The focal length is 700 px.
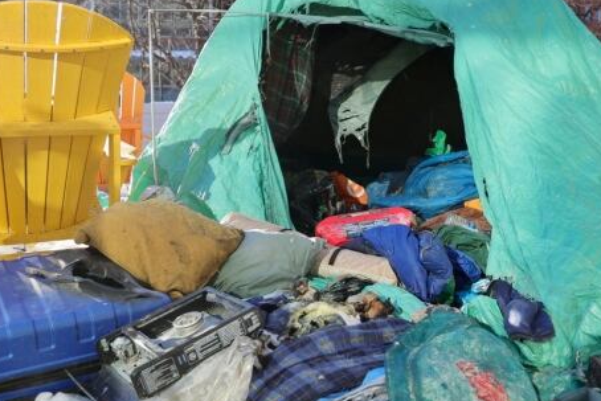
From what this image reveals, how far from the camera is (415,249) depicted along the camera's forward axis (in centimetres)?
405

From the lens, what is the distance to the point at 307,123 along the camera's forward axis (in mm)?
6779

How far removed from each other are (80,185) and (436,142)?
3.88m

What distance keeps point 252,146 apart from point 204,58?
93 cm

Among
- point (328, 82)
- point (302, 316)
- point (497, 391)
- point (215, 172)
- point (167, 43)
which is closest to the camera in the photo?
point (497, 391)

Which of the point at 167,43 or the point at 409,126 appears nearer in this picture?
the point at 409,126

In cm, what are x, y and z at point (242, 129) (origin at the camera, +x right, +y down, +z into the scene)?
(-43, -54, 534)

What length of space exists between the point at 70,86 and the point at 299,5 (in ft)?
5.77

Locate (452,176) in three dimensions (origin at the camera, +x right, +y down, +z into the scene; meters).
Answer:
(1.27, -0.20, 5.81)

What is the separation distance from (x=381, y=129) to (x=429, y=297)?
3.60 m

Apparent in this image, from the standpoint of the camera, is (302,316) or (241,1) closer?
(302,316)

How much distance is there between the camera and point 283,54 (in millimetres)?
5787

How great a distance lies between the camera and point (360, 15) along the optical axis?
5.11 metres

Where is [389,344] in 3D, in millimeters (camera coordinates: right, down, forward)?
(364, 588, 2827)

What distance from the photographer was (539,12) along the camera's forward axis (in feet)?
14.4

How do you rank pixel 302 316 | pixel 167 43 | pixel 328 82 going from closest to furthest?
1. pixel 302 316
2. pixel 328 82
3. pixel 167 43

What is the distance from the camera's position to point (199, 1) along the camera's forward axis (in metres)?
15.0

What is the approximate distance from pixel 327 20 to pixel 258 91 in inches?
29.7

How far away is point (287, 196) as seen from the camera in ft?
19.0

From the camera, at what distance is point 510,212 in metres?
3.58

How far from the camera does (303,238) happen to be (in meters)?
4.13

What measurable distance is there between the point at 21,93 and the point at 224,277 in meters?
1.56

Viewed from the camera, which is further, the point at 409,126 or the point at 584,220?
the point at 409,126
